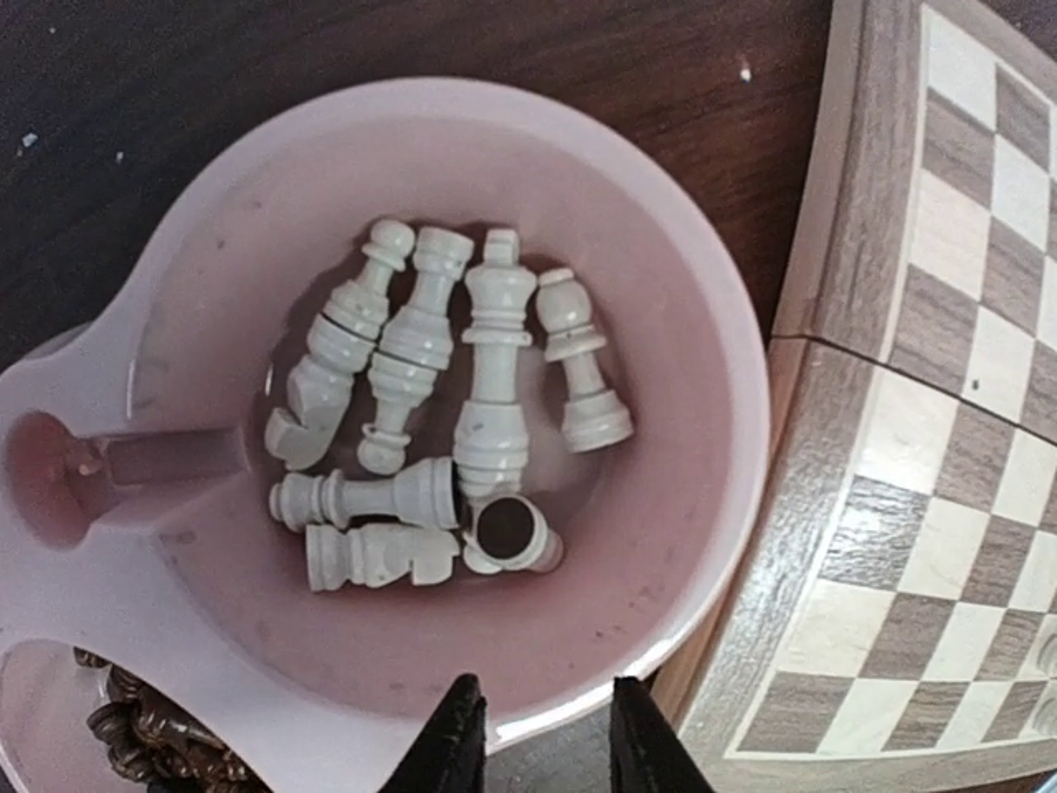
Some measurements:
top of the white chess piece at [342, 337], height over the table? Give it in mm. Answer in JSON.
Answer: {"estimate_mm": 25}
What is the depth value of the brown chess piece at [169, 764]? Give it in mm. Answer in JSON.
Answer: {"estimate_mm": 134}
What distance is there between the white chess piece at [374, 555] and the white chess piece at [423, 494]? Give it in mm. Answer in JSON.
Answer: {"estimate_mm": 20}
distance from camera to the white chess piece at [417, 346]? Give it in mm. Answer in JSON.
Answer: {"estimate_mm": 123}
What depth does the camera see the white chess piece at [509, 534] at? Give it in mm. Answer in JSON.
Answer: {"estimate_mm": 119}
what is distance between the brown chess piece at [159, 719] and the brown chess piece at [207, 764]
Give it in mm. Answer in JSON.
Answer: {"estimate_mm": 26}
